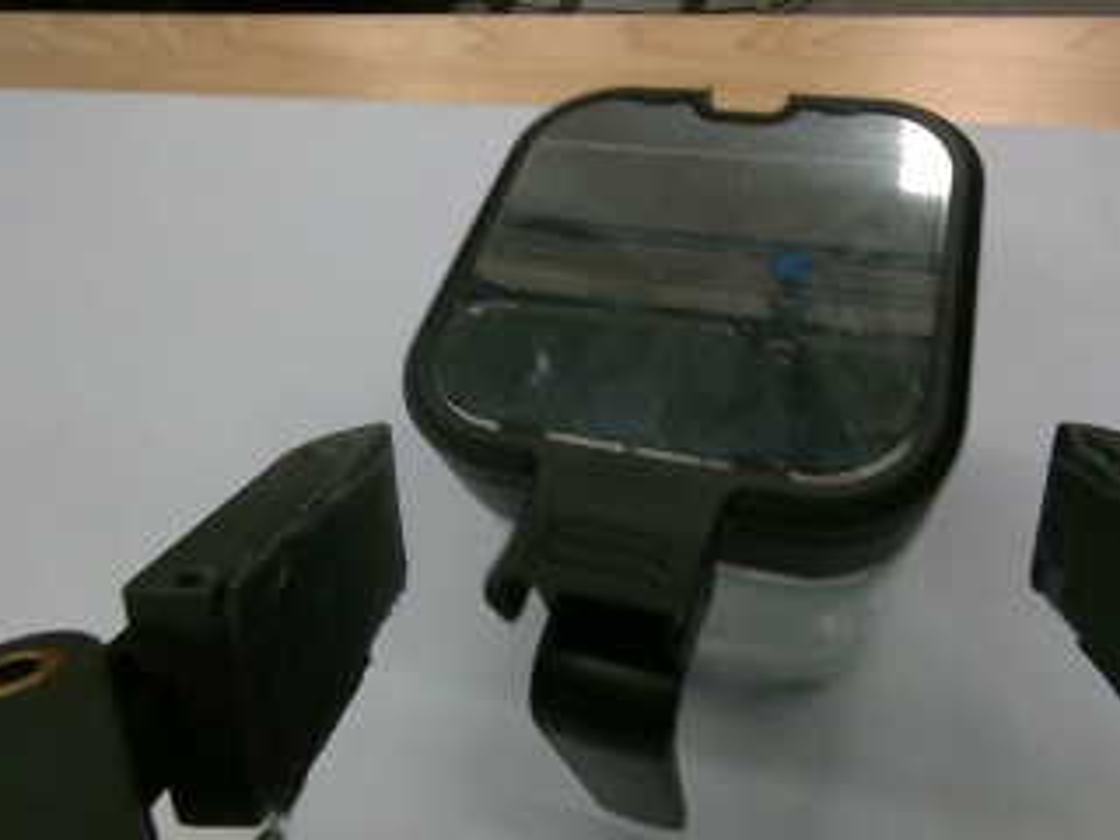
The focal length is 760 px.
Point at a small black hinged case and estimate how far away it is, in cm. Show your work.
Pixel: (687, 372)
Opposite edges: (444, 288), (907, 535)
Apparent size = sqrt((907 - 444)**2 + (535 - 288)**2) = 525 px
Physical size ~ 7.3 cm
Distance from the camera = focal length * physical size / apparent size = 760 * 7.3 / 525 = 10.6 cm
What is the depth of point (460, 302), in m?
0.110
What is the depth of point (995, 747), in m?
0.147
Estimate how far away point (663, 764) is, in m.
0.092
